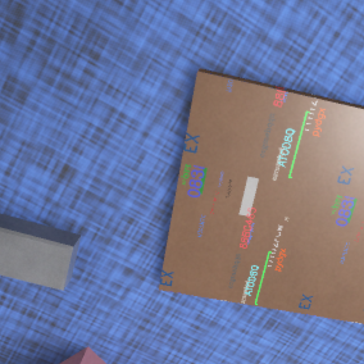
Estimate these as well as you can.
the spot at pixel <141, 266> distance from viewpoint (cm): 29.6
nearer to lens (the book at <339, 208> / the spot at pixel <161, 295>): book at <339, 208>
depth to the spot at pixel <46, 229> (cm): 28.7
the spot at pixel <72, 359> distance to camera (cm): 32.3
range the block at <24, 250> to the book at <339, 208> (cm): 17.5
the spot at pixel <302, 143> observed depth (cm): 24.3
